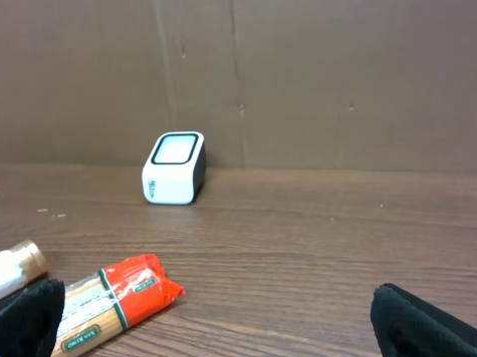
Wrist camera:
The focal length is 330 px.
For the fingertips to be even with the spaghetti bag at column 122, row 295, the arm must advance 0.169 m.
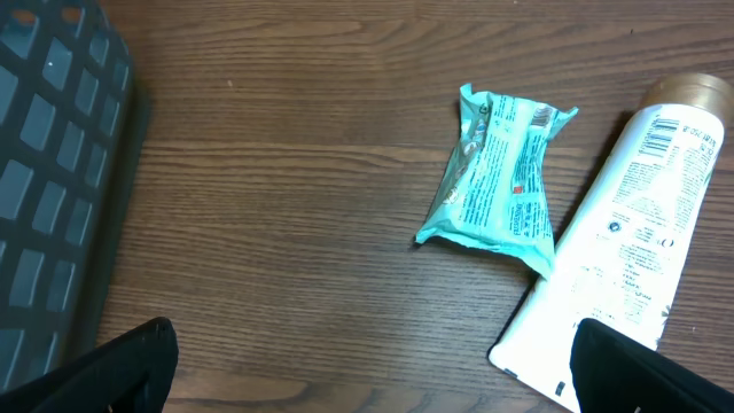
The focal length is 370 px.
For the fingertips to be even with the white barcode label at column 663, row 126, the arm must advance 0.144 m.
